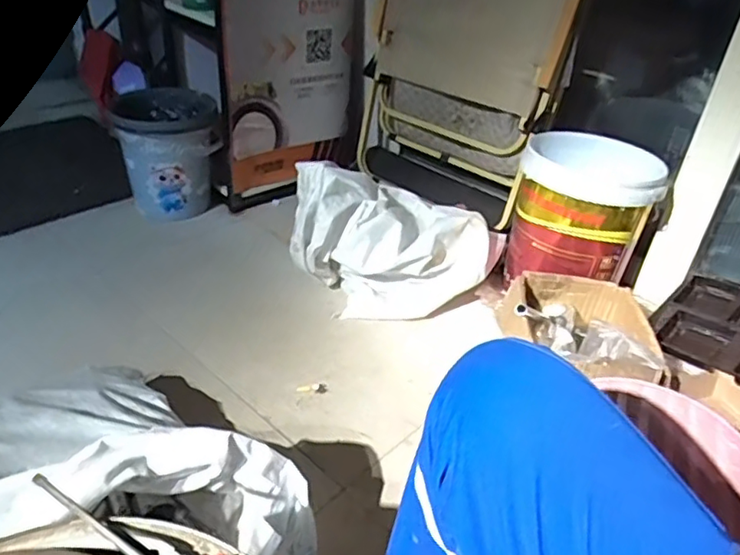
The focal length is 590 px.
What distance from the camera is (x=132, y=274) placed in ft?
4.311

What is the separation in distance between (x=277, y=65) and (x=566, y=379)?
3.944ft

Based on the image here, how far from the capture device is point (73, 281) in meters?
1.277

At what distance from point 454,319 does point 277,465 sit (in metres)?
0.671

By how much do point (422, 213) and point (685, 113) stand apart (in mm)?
881

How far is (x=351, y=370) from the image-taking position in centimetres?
113.4

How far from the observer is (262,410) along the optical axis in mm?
1039

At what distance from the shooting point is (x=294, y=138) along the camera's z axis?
1.562 m

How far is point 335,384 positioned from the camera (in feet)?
3.624

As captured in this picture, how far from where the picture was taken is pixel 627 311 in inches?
47.35

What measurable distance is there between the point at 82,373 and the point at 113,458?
295mm

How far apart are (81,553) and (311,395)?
2.109 feet

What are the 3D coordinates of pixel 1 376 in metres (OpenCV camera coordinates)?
(-0.621, 0.166, 0.997)

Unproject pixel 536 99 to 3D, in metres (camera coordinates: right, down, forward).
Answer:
(0.365, -0.391, 1.298)

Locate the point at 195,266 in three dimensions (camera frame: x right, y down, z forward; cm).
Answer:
(-40.3, -2.6, 136.9)

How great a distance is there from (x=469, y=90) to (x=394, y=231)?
1.494 feet

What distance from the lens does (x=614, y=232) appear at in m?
1.172

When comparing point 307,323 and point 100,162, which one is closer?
point 307,323

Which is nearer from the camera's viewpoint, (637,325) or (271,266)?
(637,325)

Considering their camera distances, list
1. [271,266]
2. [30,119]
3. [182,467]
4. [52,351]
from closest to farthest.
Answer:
[182,467] < [52,351] < [271,266] < [30,119]

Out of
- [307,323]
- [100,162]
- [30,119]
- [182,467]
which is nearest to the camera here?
[182,467]

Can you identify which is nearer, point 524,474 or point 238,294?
point 524,474

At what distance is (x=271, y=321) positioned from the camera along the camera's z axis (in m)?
1.261
